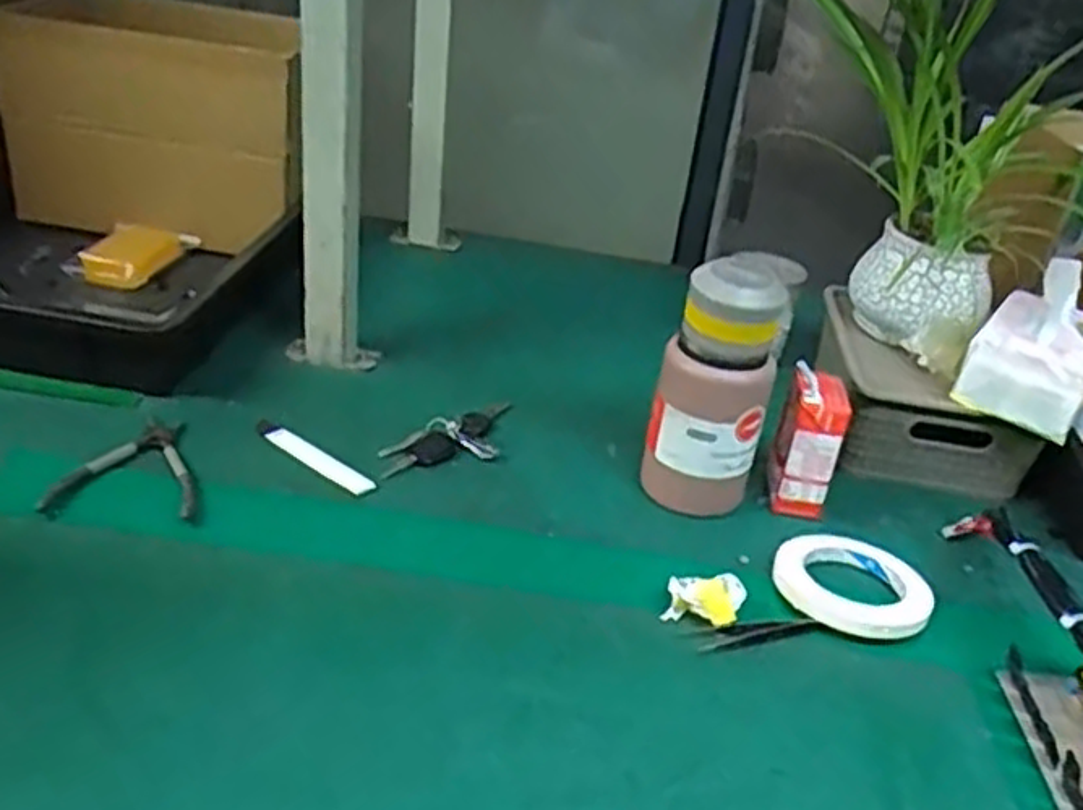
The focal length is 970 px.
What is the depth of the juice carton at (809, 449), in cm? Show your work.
Endpoints: (828, 373), (784, 515)
True size ≈ 12.4 cm
Apparent size = √((828 - 784)² + (515 - 373)²) = 149 px
Distance from the camera = focal length × true size / apparent size = 970 × 12.4 / 149 = 80.7 cm
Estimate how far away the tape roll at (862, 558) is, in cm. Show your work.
Endpoints: (773, 557), (931, 616)
True size ≈ 12.9 cm
Apparent size = √((931 - 773)² + (616 - 557)²) = 169 px
Distance from the camera = focal length × true size / apparent size = 970 × 12.9 / 169 = 74.0 cm
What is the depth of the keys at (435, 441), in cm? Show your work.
Endpoints: (379, 479), (510, 405)
True size ≈ 13.2 cm
Apparent size = √((510 - 379)² + (479 - 405)²) = 150 px
Distance from the camera = focal length × true size / apparent size = 970 × 13.2 / 150 = 85.4 cm
